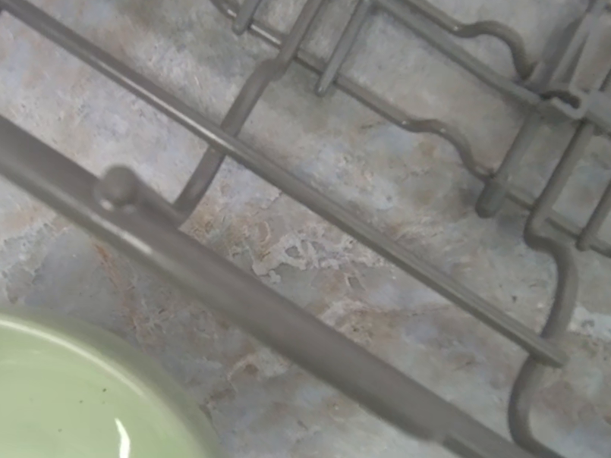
Q: what depth is pixel (23, 87) at
A: 146 millimeters
Q: Tell me the distance from the viewpoint to pixel (228, 367).
A: 150 millimeters
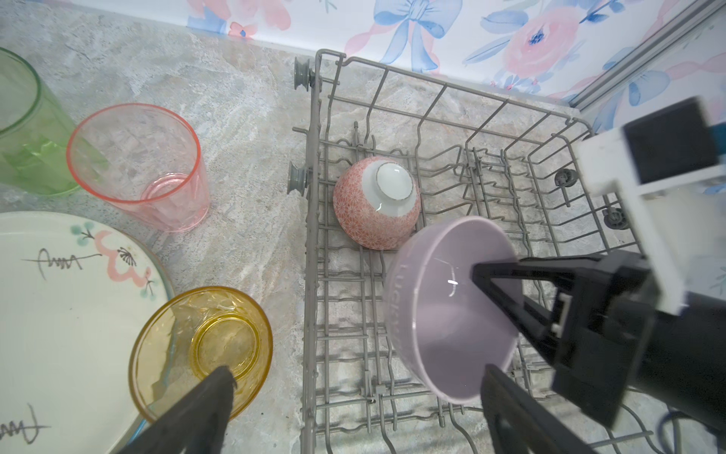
Q: what depth is pixel (83, 370) at
A: 190 millimeters
Q: Tell me the distance from the viewpoint to pixel (84, 163).
A: 189 millimeters
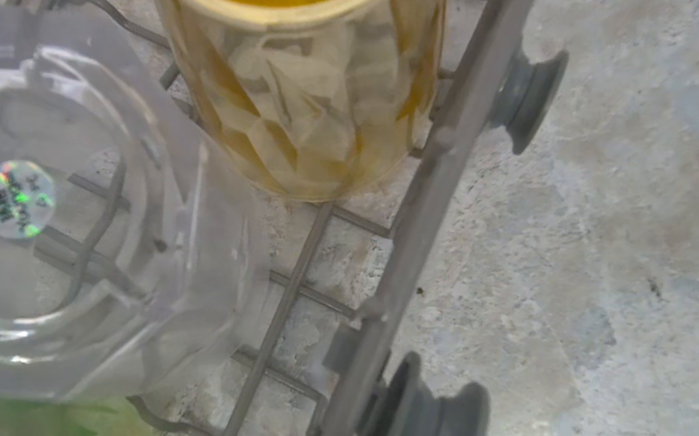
Q: what depth is pixel (340, 40) at
A: 99 millimeters
Q: Tell me the distance from the viewpoint to pixel (532, 158).
A: 183 millimeters
